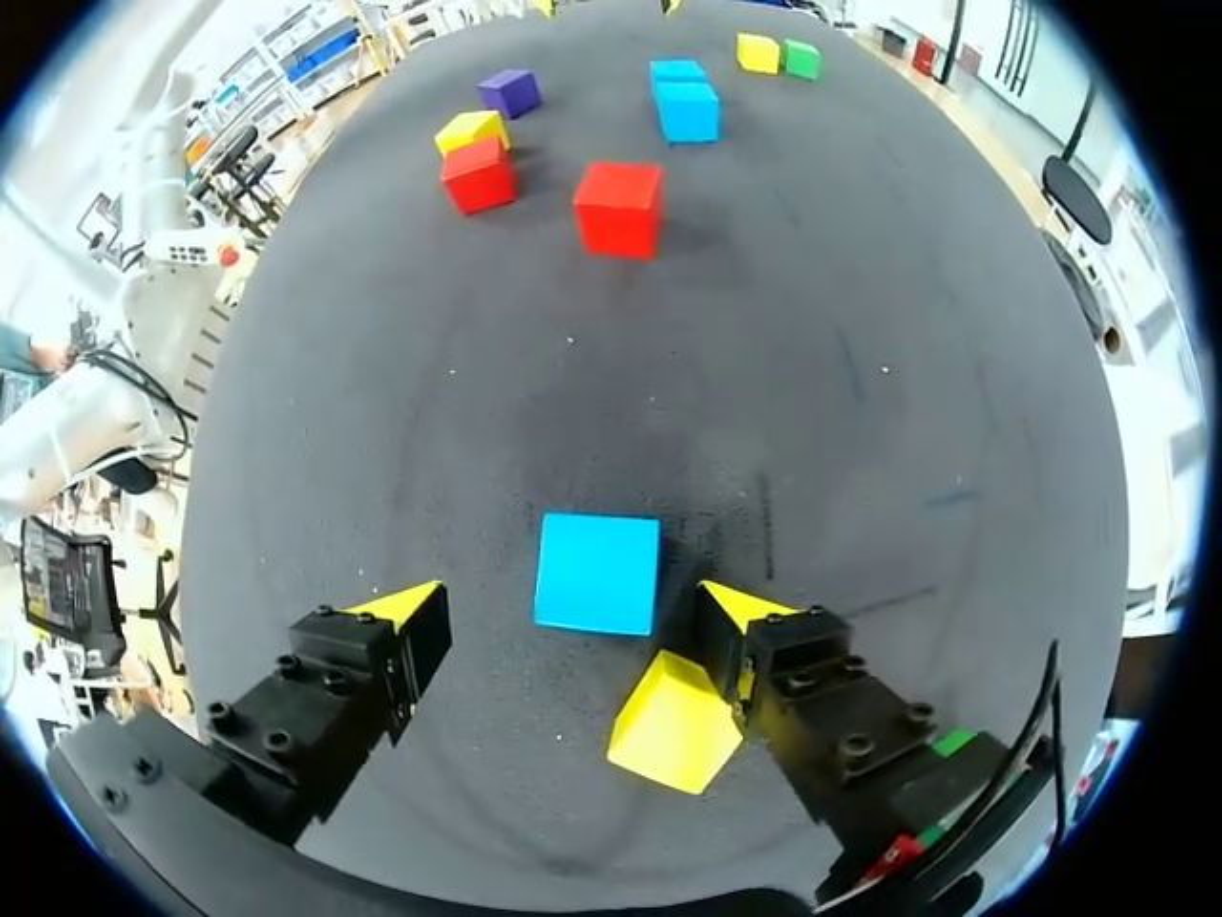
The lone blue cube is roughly 30 millimeters across.
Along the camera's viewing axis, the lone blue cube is 94 millimeters out.
